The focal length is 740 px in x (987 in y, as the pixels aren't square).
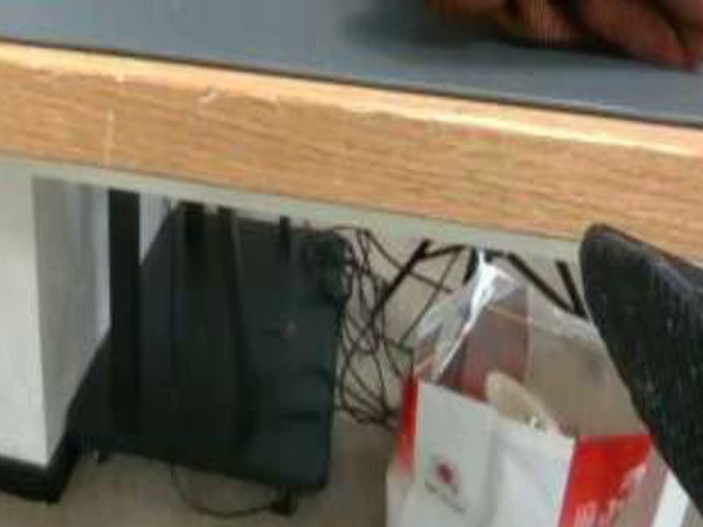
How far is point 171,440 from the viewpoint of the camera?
1.120 metres

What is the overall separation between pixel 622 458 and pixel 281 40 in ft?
2.685

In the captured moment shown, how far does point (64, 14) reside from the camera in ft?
0.709

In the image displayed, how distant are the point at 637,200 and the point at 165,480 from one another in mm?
1056

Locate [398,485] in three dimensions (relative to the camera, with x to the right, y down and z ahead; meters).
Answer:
(0.056, 0.221, 1.018)

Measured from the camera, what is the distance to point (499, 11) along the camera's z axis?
23.6cm

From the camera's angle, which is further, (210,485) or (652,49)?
(210,485)

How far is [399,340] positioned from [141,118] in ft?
4.198

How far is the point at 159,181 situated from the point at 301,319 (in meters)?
1.185

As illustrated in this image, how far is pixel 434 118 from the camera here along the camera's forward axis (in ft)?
0.617

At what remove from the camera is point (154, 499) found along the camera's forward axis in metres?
1.114

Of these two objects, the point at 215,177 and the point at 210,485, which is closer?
the point at 215,177

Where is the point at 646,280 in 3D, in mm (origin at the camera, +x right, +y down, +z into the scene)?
(41, 2, 115)

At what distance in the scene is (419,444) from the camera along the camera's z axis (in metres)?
0.972

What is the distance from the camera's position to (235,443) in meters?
1.129

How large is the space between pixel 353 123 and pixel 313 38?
4.3 centimetres

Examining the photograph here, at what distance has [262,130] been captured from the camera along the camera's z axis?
0.191 m

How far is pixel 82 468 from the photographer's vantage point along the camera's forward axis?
113.9cm

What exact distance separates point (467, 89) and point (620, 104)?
0.038m

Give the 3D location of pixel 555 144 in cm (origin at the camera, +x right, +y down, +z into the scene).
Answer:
(4.8, -2.2, 18.9)

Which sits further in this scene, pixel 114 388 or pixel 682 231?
pixel 114 388
